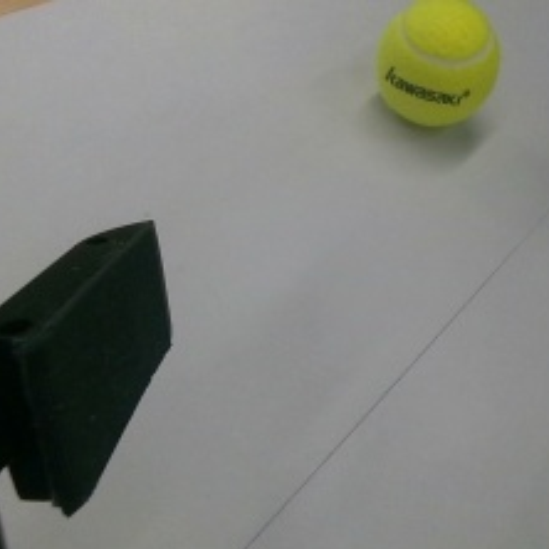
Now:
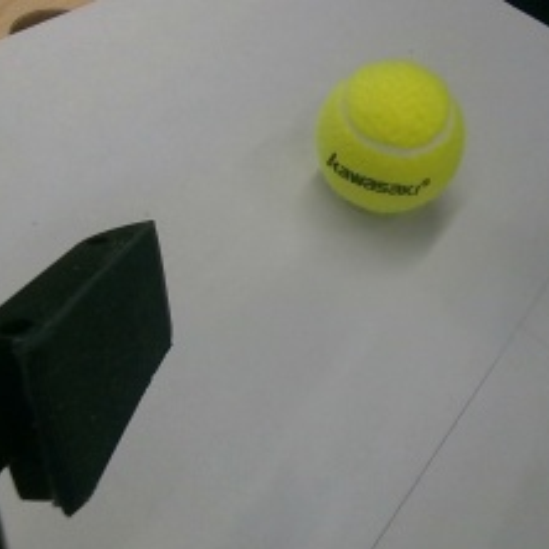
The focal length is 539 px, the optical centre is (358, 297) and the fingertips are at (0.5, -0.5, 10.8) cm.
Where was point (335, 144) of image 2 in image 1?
[393, 59]
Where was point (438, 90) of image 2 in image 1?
[480, 17]
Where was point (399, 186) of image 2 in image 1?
[444, 95]
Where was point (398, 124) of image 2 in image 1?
[447, 40]
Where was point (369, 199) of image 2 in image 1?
[418, 110]
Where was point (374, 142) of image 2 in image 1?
[427, 55]
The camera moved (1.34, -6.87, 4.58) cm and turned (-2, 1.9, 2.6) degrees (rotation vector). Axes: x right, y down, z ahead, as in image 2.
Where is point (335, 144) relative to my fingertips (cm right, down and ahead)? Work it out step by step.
In image 1: (393, 59)
Lens distortion: small
Without the rotation = (393, 59) rotated by (2, -1.9, -2.6) degrees = (364, 36)
Disparity in y = 36 - 144 = -108 px
Pixels from centre = 36 - 297 = -261 px
Depth = (focal length * move down - pixels from centre * move ahead) / disparity = (539 * (-6.87) - (-261) * 4.58) / (-108) = (-3702.93 - (-1195.38)) / (-108) = -2507.55 / (-108) = 23.2 cm
Right of the camera = (x - centre x) * depth / focal length = (335 - 358) * 23.2 / 539 = -1.0 cm
Down from the camera = (y - centre y) * depth / focal length = (144 - 297) * 23.2 / 539 = -6.6 cm
Offset = (right, down, depth) - fingertips = (-1.0, -6.6, 23.2) - (0.5, -0.5, 10.8) = (-1.5, -6.1, 12.4) cm
Between the fingers? no
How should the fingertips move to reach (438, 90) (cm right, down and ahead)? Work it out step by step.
In image 1: (480, 17)
Lens distortion: small
Without the rotation = (480, 17) rotated by (2, -1.9, -2.6) degrees = (450, -10)
Disparity in y = -10 - 90 = -100 px
Pixels from centre = -10 - 297 = -307 px
Depth = (focal length * move down - pixels from centre * move ahead) / disparity = (539 * (-6.87) - (-307) * 4.58) / (-100) = (-3702.93 - (-1406.06)) / (-100) = -2296.87 / (-100) = 23.0 cm
Right of the camera = (x - centre x) * depth / focal length = (438 - 358) * 23.0 / 539 = 3.4 cm
Down from the camera = (y - centre y) * depth / focal length = (90 - 297) * 23.0 / 539 = -8.8 cm
Offset = (right, down, depth) - fingertips = (3.4, -8.8, 23.0) - (0.5, -0.5, 10.8) = (2.9, -8.3, 12.2) cm
Between the fingers? no
